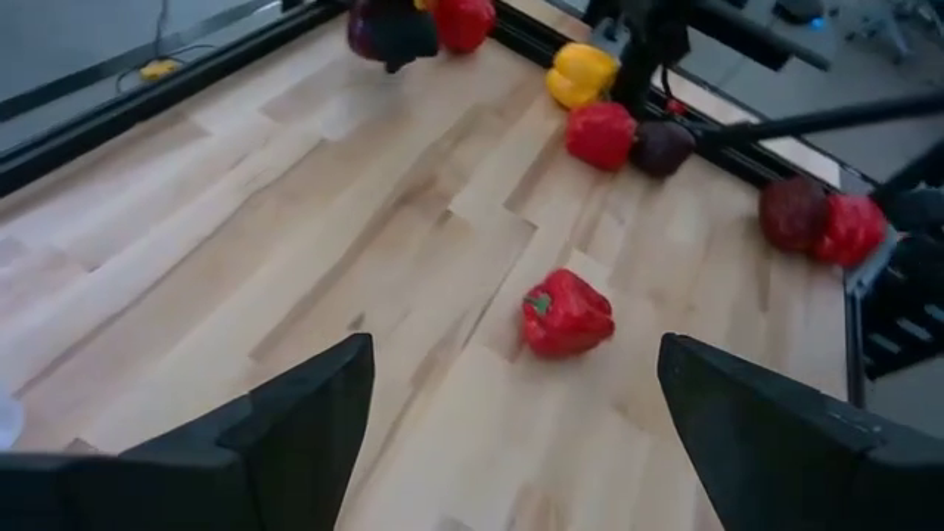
- Does the bright red pepper at (857, 223) fit in 8.8 cm of space side to side? Reply YES or NO.
- YES.
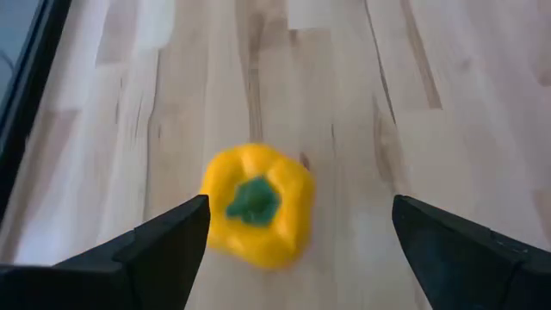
- Does the gripped yellow pepper fit in 4.1 cm of space side to side? Reply YES or NO.
- NO.
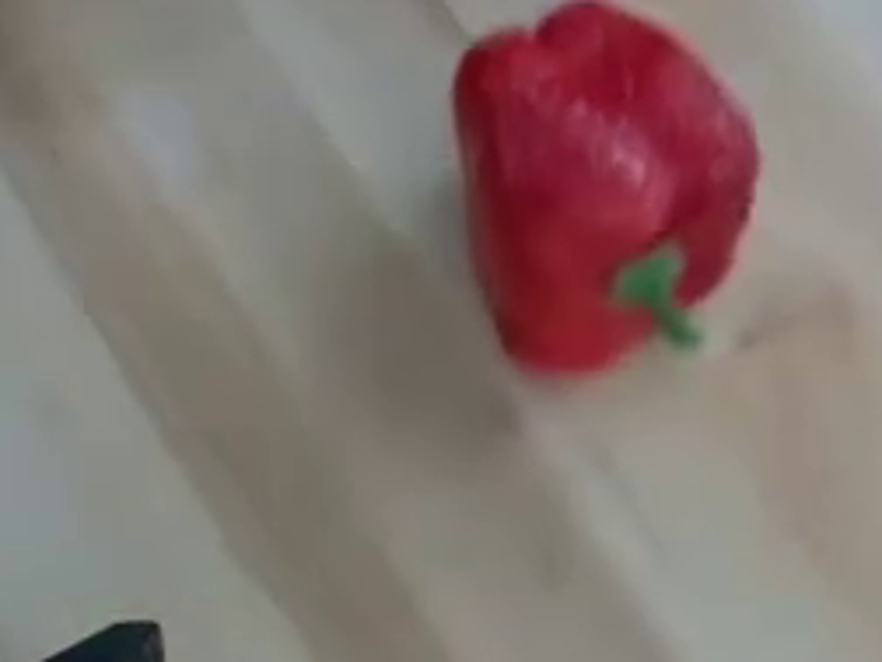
- Does the red pepper fit in 3 cm of space side to side? Reply YES or NO.
- NO.
